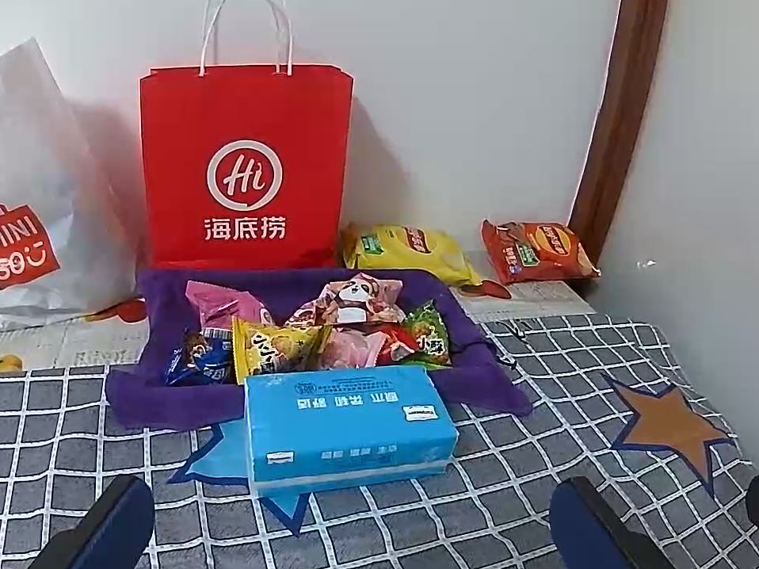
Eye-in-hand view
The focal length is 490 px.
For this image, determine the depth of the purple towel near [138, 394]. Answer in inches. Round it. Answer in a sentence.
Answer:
From where the picture was taken, the purple towel near [138, 394] is about 15 in away.
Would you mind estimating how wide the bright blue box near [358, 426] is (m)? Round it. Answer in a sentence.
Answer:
Measured across, the bright blue box near [358, 426] comes to 0.09 m.
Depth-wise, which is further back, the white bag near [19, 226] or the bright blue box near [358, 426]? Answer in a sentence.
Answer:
Of the white bag near [19, 226] and the bright blue box near [358, 426], the more distant from the viewpoint is the white bag.
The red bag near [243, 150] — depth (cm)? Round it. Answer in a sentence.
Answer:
Along the camera's viewing axis, the red bag near [243, 150] is 50 cm out.
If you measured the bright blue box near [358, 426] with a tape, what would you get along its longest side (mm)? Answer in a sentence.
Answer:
The real-world length of the bright blue box near [358, 426] comes to approximately 154 mm.
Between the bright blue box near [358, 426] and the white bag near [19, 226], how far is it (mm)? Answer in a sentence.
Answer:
The white bag near [19, 226] and the bright blue box near [358, 426] are 411 mm apart.
